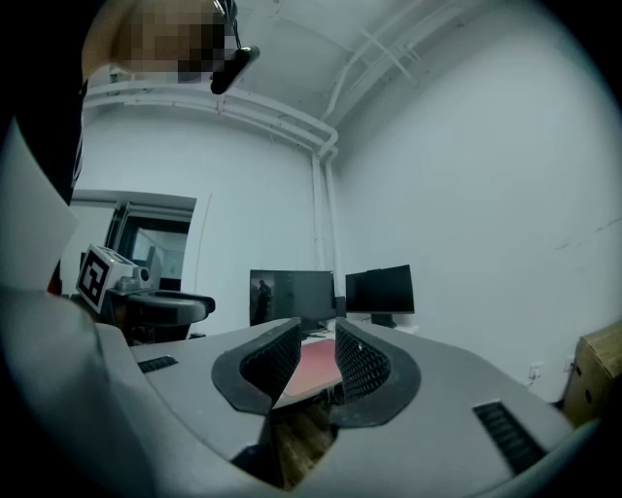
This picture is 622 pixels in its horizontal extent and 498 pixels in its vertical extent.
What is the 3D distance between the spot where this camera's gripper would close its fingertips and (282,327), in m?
0.022

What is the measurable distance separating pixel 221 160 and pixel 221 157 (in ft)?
0.187

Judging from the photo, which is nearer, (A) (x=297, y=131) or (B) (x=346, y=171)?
(A) (x=297, y=131)

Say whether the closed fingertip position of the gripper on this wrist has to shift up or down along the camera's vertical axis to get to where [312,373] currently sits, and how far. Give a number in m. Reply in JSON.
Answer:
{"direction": "down", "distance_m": 0.435}

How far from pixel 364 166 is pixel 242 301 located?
182.3 cm

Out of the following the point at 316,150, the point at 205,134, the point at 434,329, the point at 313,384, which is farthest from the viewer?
the point at 316,150

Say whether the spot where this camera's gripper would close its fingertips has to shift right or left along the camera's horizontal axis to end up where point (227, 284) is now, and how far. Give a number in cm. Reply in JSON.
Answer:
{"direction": "left", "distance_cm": 62.8}

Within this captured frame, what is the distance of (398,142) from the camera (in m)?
1.182

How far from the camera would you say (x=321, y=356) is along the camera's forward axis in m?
0.615

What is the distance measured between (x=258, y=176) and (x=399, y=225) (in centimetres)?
139.5

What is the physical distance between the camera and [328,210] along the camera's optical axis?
165.7 centimetres

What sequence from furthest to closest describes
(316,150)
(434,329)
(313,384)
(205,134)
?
(316,150), (205,134), (434,329), (313,384)

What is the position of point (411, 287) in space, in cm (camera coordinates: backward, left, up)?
(-83.2, -60.5, -25.6)

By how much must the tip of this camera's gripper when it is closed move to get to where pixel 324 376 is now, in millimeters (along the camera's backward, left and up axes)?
(-333, -33, -426)

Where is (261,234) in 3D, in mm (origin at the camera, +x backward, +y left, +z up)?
(-1184, 462, 105)

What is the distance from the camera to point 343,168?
187.7 centimetres

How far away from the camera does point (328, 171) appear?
181.2 cm

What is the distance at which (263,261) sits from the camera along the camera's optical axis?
1.132 meters

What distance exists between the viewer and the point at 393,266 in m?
1.154

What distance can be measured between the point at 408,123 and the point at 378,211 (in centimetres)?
100.8

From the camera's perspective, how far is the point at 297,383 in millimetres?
399

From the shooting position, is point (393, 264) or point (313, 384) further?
point (393, 264)

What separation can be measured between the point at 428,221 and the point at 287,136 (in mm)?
1736

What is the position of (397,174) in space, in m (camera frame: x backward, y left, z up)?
(-1.200, -0.750, 0.685)

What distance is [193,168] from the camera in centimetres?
97.6

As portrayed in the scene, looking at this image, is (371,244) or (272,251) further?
(371,244)

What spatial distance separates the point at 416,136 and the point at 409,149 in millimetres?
150
